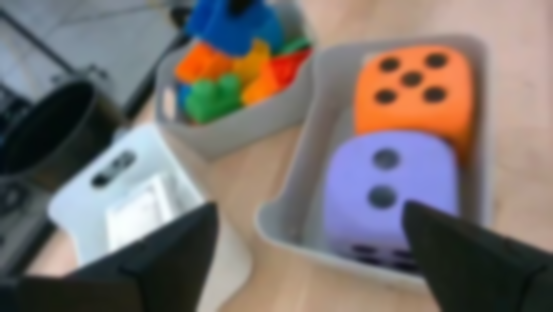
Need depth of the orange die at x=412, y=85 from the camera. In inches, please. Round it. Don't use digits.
Eight inches

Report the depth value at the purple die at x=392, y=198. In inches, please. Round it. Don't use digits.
Seven inches

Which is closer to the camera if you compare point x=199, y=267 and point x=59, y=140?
Point x=199, y=267

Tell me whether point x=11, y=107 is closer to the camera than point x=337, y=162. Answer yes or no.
No

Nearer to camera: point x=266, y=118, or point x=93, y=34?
Point x=266, y=118

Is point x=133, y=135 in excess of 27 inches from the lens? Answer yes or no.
No

